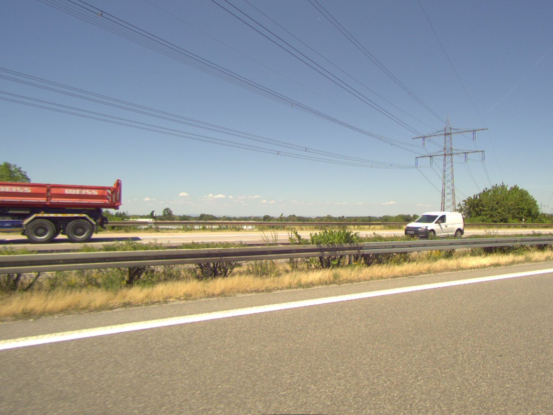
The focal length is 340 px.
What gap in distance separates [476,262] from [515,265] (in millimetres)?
1033

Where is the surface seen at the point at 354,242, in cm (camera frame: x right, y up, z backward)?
(208, -91, -897)

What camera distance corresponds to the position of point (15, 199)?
16.9 meters

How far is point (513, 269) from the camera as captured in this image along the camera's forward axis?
8.90m

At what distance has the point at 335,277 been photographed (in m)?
7.82

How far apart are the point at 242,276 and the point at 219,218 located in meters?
19.5

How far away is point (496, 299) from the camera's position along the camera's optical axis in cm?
578

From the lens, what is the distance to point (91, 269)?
6.40 meters

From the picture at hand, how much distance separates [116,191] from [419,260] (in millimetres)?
14207

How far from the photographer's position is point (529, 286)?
22.5ft

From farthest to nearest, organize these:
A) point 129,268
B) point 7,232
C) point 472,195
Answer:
1. point 472,195
2. point 7,232
3. point 129,268

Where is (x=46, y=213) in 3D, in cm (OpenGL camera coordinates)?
(-1039, -25, -1608)

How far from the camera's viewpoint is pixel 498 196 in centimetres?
5050

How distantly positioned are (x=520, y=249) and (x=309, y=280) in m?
9.73

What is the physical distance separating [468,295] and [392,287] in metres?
1.36

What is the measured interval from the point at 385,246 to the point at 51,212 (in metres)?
15.2

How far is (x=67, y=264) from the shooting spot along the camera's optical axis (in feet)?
20.1

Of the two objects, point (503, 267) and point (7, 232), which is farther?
point (7, 232)

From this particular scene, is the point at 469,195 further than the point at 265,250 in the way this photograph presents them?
Yes

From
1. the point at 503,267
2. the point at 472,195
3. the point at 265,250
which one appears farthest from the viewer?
the point at 472,195

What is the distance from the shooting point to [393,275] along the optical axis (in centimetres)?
822

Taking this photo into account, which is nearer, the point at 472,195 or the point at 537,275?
the point at 537,275

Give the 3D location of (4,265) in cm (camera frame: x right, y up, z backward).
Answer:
(-436, -90, -573)
